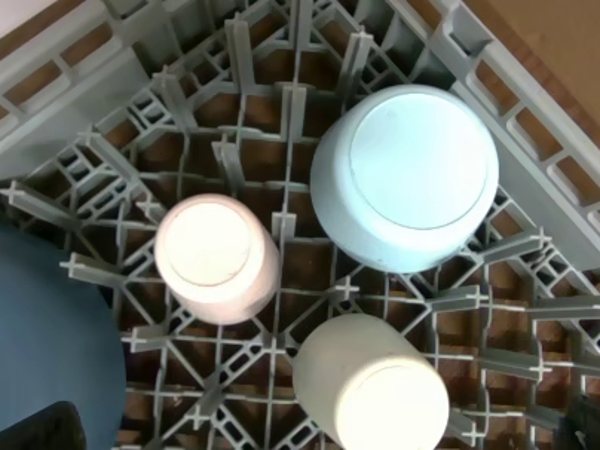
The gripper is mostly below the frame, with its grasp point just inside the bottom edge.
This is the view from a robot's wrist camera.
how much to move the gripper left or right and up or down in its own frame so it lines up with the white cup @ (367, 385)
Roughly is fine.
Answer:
Right by 25 millimetres; down by 74 millimetres
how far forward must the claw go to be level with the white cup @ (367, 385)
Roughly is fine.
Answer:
111 millimetres
